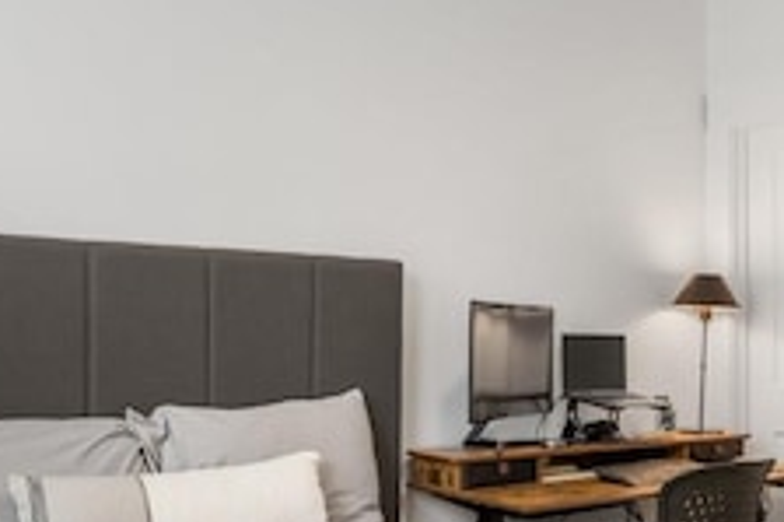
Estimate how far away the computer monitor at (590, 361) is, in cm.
388.7
